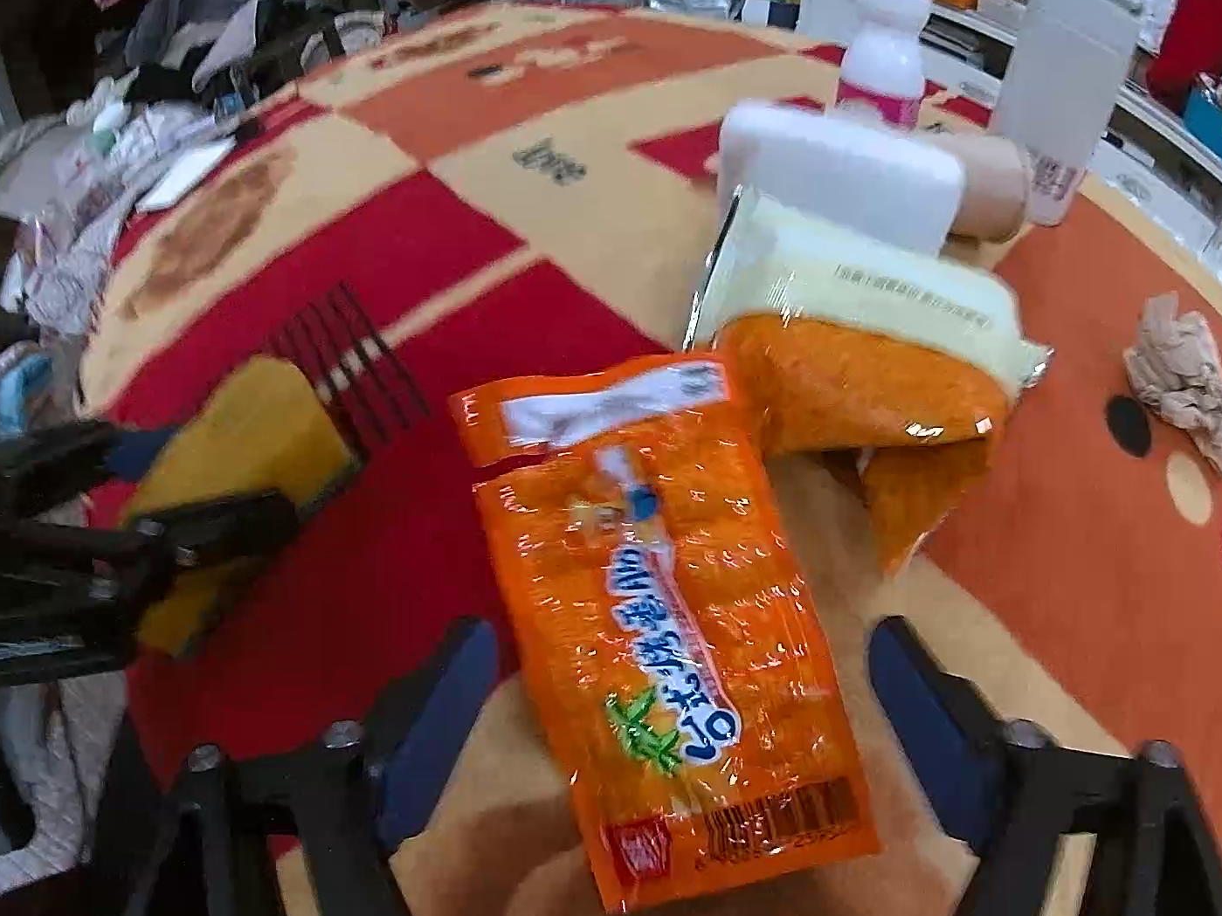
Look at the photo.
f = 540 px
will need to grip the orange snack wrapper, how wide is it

6.5 centimetres

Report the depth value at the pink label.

22.5 centimetres

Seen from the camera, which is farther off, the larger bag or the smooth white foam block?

the smooth white foam block

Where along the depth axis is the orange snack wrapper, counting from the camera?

11.2 centimetres

